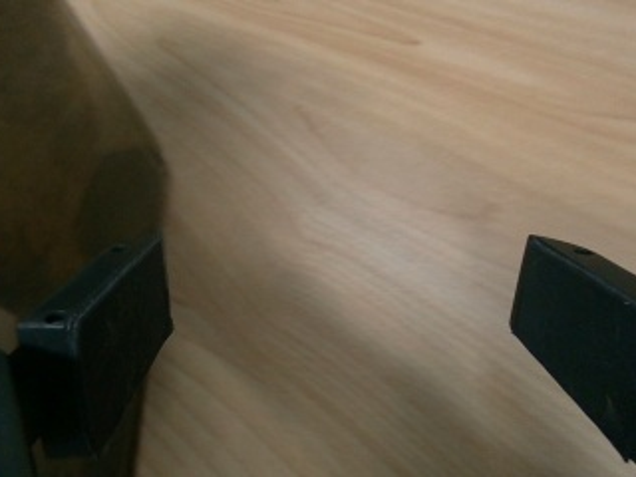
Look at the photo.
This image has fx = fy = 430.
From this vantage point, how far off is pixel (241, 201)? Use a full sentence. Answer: The distance from the camera to pixel (241, 201) is 18 centimetres.
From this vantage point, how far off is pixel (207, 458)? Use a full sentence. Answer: The distance from the camera to pixel (207, 458) is 13 centimetres.
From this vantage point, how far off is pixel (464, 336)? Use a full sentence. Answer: The distance from the camera to pixel (464, 336) is 13 centimetres.
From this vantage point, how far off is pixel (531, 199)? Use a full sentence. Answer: The distance from the camera to pixel (531, 199) is 15 centimetres.
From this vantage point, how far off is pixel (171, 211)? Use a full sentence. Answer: The distance from the camera to pixel (171, 211) is 19 centimetres.
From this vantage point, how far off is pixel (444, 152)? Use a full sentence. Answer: The distance from the camera to pixel (444, 152) is 17 centimetres.
